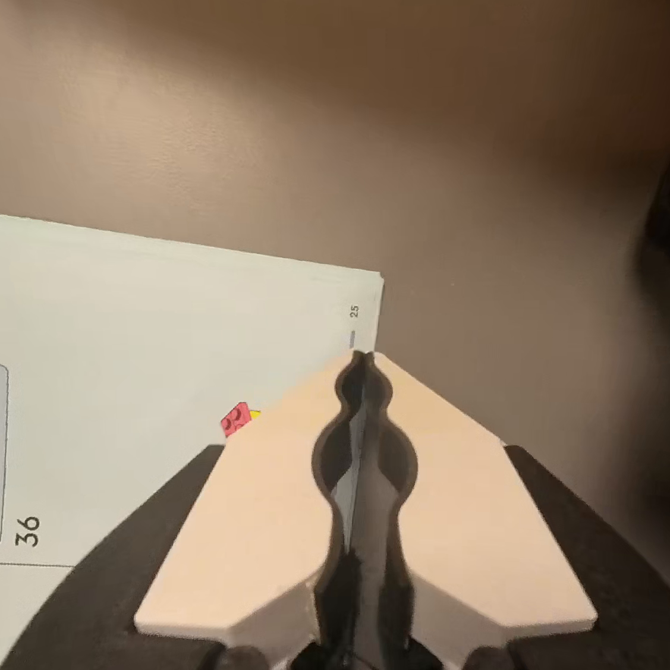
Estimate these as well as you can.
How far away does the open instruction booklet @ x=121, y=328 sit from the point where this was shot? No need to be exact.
15 centimetres
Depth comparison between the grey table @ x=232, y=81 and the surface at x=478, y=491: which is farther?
The grey table @ x=232, y=81
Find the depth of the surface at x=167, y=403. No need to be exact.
15 centimetres
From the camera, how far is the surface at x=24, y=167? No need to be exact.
15 centimetres
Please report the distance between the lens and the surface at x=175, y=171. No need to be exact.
15 centimetres
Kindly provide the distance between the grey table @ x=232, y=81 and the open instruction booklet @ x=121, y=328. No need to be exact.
8 centimetres
